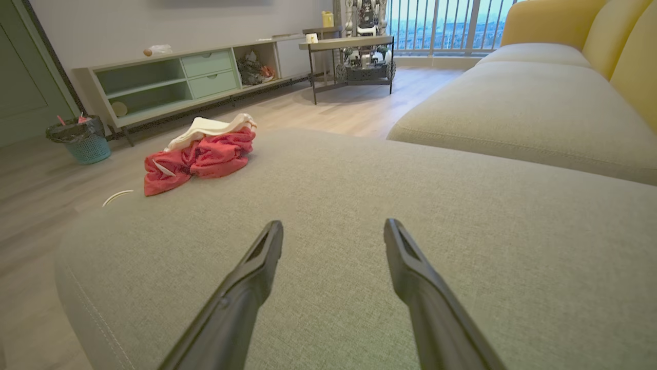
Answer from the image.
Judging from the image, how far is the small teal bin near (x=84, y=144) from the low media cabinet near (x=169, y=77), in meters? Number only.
0.88
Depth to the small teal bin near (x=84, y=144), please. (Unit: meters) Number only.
1.42
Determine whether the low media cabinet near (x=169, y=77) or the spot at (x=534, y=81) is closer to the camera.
spot at (x=534, y=81)
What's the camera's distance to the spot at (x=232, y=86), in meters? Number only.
2.18
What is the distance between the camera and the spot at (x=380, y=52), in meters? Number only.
2.89
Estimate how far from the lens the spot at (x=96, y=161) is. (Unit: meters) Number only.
1.52
